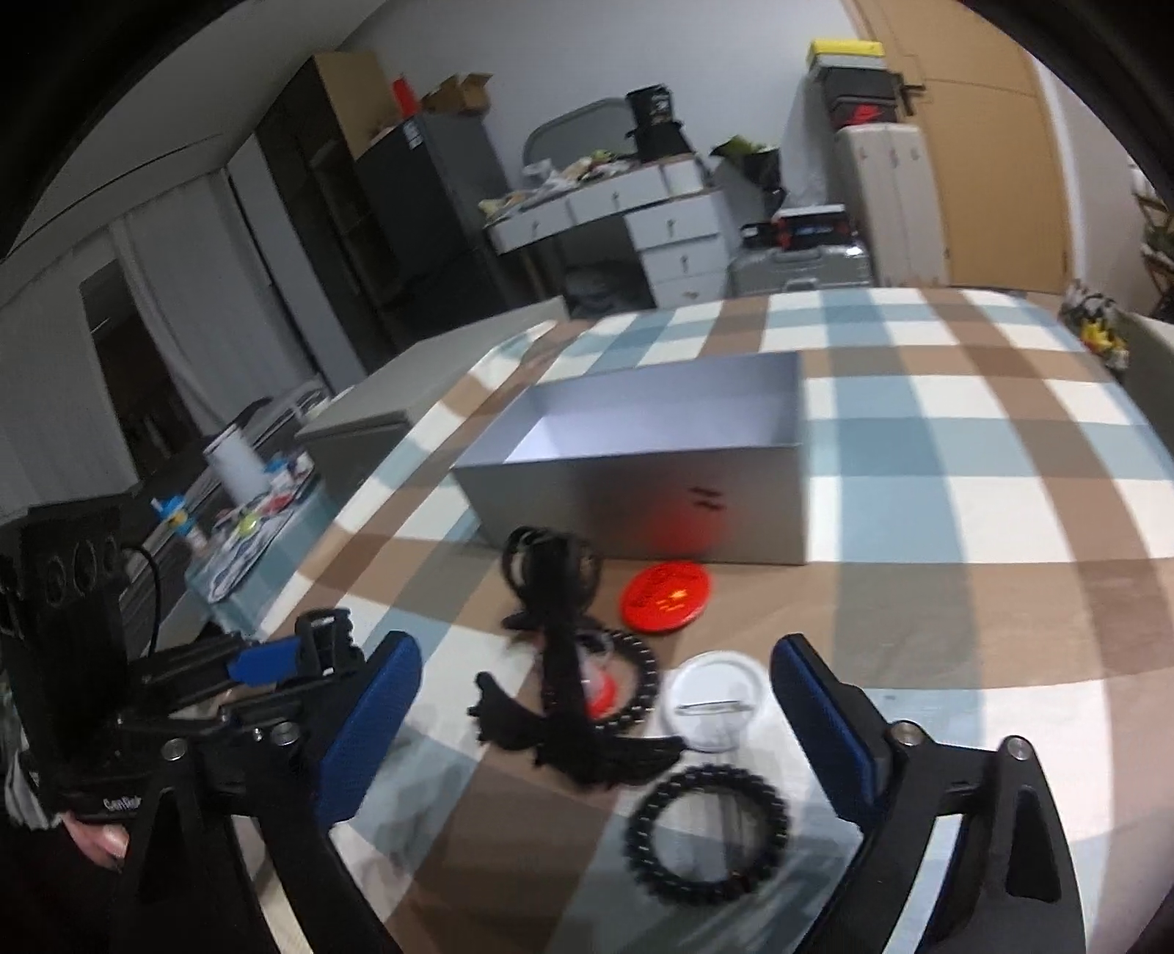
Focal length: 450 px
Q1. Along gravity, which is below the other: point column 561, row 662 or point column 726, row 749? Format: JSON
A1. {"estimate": "point column 726, row 749"}

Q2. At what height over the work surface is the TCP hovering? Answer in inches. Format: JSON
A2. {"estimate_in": 2.2}

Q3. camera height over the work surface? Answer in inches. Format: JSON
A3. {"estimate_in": 6.2}

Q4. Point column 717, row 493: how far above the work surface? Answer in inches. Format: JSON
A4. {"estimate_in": 1.7}

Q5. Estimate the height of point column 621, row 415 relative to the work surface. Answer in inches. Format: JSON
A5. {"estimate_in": 1.3}

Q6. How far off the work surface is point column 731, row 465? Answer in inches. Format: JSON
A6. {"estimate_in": 2.2}

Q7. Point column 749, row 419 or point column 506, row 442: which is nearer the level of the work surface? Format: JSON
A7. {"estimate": "point column 749, row 419"}

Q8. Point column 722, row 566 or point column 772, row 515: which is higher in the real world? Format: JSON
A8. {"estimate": "point column 772, row 515"}

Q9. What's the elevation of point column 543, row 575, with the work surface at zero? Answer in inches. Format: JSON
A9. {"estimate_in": 1.9}

